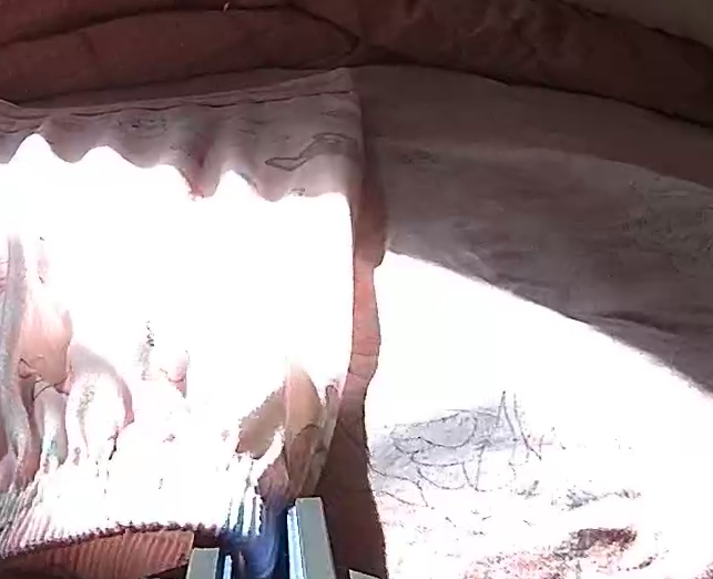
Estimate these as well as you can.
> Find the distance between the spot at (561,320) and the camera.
Its depth is about 18.8cm.
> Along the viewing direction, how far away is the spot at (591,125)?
About 39.9cm.
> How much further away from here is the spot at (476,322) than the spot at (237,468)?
Just about 6.2cm.
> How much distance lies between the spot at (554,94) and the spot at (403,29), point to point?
Approximately 13.0cm.
